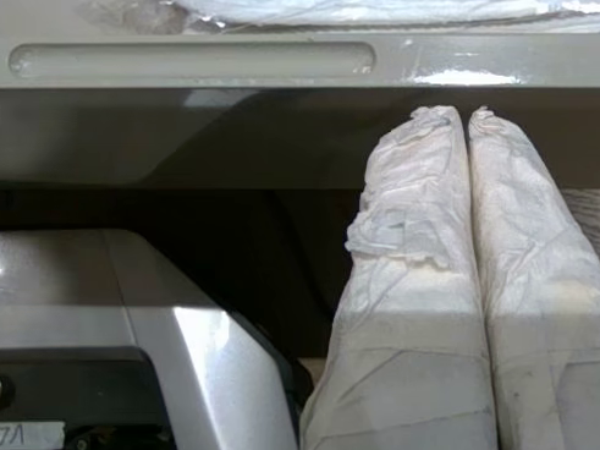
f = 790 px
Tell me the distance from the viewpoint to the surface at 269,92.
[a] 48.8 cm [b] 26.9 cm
[b] 26.9 cm

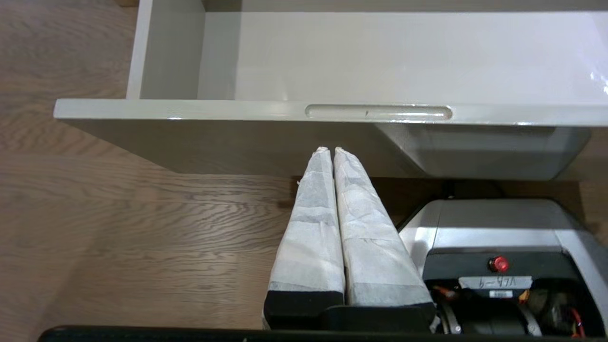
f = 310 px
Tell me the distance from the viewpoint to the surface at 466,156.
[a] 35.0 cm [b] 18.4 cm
[a] 35.0 cm

